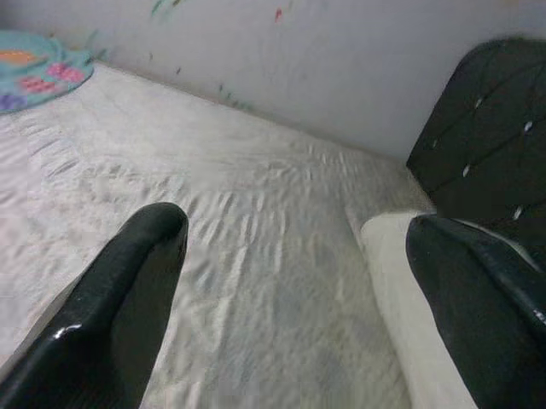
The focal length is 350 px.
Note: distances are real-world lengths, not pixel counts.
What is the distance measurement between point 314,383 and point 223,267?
0.806 feet

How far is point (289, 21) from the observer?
1.315 metres

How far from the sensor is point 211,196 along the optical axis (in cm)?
81.6

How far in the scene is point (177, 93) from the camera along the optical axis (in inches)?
55.25

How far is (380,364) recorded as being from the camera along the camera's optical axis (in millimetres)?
561

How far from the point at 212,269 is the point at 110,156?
1.409 feet

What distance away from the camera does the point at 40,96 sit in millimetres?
986

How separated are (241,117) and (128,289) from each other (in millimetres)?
1376

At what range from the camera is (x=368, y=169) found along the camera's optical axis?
1306 mm

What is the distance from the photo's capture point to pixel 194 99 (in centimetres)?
140.5

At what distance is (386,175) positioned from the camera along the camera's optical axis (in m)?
1.311

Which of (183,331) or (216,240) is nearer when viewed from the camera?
(183,331)

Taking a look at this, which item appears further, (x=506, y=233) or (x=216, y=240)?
(x=506, y=233)

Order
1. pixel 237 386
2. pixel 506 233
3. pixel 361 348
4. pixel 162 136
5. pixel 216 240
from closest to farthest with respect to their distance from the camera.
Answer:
pixel 237 386 < pixel 361 348 < pixel 216 240 < pixel 506 233 < pixel 162 136

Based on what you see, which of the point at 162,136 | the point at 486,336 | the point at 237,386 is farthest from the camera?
the point at 162,136

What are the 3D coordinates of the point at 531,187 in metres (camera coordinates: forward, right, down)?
(0.800, 0.588, -0.039)

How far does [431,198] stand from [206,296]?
0.932 meters

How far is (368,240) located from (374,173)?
557 millimetres

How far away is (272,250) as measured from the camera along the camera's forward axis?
715 millimetres

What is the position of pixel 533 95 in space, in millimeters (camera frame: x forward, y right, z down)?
(881, 653, -277)

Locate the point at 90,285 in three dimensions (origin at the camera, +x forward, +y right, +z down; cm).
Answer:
(6.2, -3.4, 1.5)

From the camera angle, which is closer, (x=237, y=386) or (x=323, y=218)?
(x=237, y=386)

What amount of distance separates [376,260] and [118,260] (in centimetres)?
71.1
